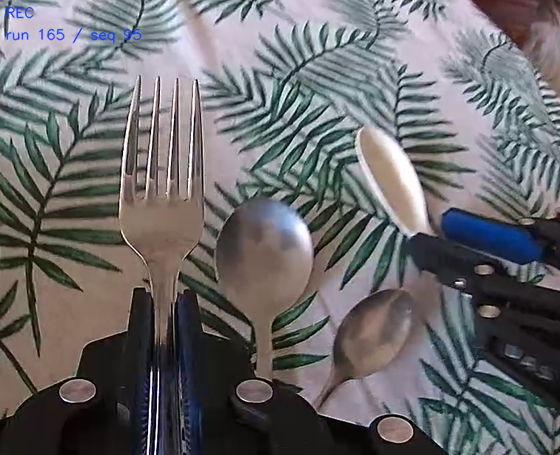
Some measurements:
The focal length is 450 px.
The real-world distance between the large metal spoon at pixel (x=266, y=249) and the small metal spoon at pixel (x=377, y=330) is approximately 6.0 centimeters.
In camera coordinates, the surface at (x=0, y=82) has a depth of 21.1 centimeters.
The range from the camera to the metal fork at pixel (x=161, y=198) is 13.8 centimeters.
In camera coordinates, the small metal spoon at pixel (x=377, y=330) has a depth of 19.1 centimeters.
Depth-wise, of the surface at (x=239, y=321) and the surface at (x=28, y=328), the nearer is the surface at (x=28, y=328).
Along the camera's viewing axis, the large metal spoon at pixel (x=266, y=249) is 18.5 centimeters out.
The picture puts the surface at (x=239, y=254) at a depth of 18.5 centimeters.
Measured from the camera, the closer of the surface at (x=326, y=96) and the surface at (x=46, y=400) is the surface at (x=46, y=400).
